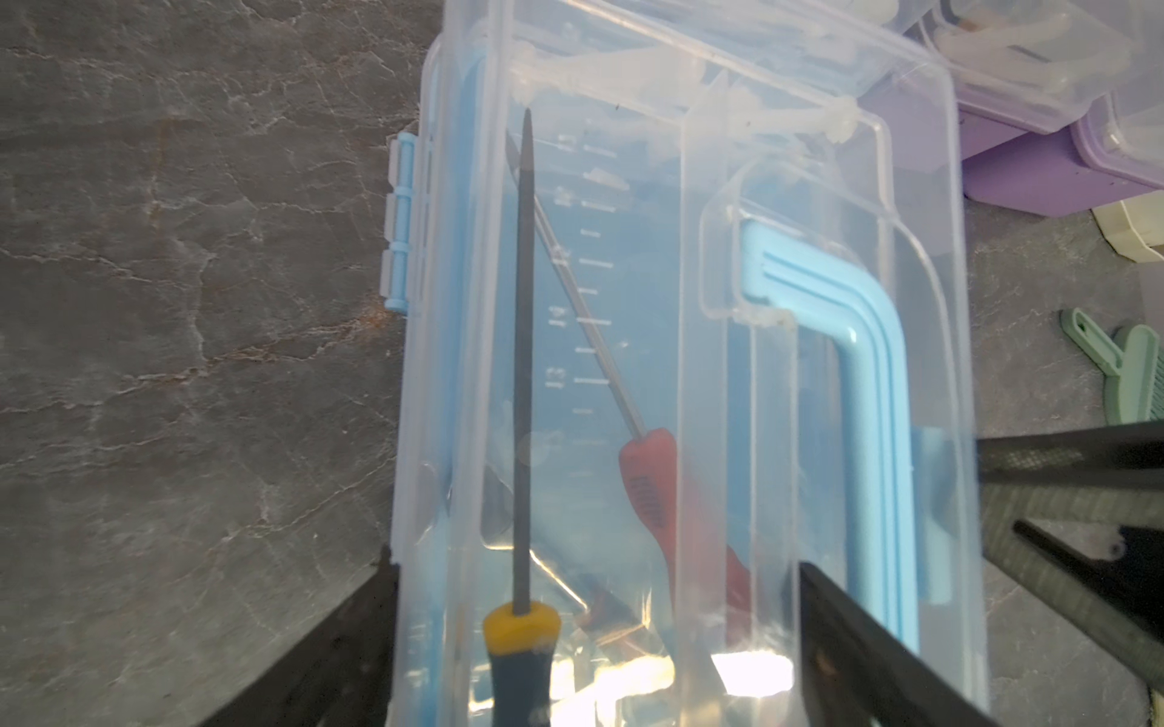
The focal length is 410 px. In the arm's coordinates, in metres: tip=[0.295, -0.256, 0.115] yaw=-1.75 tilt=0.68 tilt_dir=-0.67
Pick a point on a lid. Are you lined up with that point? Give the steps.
Lid: at (1036, 56)
Going straight down, the gripper lands at: (506, 501)
Error right in the image ≈ 0.240 m
Error up in the image ≈ 0.200 m
Image right, in the arm's axes = (cos(yaw), sin(yaw)) = (cos(-1.75), sin(-1.75)) = (-0.178, -0.984)
Image up, in the arm's axes = (-sin(yaw), cos(yaw)) = (0.984, -0.178)
Move = error right × image right + error up × image up = 0.240 × (-0.178, -0.984) + 0.200 × (0.984, -0.178) = (0.154, -0.272) m
Goal = tip + move = (0.295, -0.256) + (0.154, -0.272) = (0.449, -0.528) m
Distance to move = √(0.154² + (-0.272)²) = 0.313 m
Lined up (within 0.02 m)? 0.313 ≥ 0.02, so no
